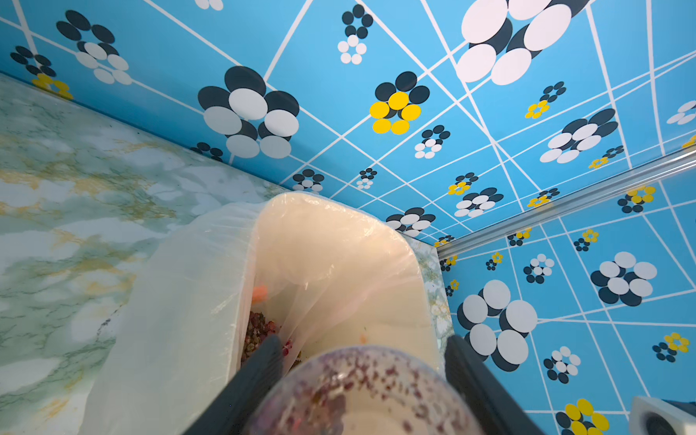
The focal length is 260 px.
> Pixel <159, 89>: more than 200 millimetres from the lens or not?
yes
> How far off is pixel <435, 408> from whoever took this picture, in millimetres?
about 69 millimetres
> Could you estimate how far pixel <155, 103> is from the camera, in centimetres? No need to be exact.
about 40 centimetres
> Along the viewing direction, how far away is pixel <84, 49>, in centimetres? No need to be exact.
about 33 centimetres
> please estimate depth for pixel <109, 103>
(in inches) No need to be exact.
about 16 inches
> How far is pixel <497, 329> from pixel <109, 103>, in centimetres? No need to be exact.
about 99 centimetres
